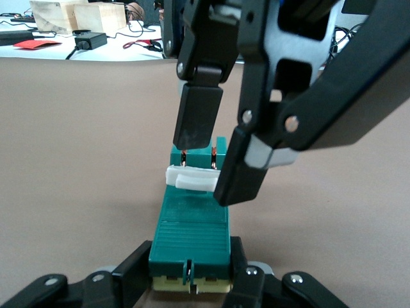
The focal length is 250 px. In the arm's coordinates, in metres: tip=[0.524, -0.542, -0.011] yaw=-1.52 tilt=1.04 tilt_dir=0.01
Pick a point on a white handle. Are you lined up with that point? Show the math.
White handle: pixel (190, 181)
Where the gripper would land if lowered straight down: (191, 250)
Offset right in the image ~ -0.002 m
Offset up in the image ~ 0.009 m
Image right, in the arm's axes = (cos(yaw), sin(yaw)) = (cos(-1.52), sin(-1.52)) = (0.051, -0.999)
Image up, in the arm's axes = (-sin(yaw), cos(yaw)) = (0.999, 0.051)
Move = offset right * image right + offset up * image up = -0.002 * (0.051, -0.999) + 0.009 * (0.999, 0.051) = (0.009, 0.002) m
Target = tip + move = (0.524, -0.542) + (0.009, 0.002) = (0.533, -0.540) m
Length of the move = sqrt(0.009**2 + 0.002**2) = 0.009 m
Lined up (within 0.02 m)? 0.009 < 0.02, so yes
